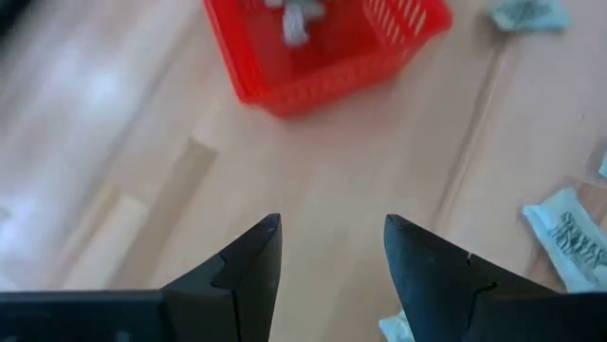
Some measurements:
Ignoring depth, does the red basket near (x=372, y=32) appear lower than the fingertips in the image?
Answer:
No.
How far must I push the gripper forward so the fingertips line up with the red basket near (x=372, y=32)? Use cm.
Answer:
About 13.4cm.
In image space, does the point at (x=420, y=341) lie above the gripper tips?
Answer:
No.
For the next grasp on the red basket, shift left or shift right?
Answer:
Should be right.
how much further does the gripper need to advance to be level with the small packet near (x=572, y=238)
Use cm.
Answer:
The small packet near (x=572, y=238) is 5.0cm ahead.
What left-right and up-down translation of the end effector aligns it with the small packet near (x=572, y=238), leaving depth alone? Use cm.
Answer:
Needs 13.7cm right and 3.6cm down to point at the small packet near (x=572, y=238).
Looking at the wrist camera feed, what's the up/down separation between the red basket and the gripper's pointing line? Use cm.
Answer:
Target offset 7.5cm up.
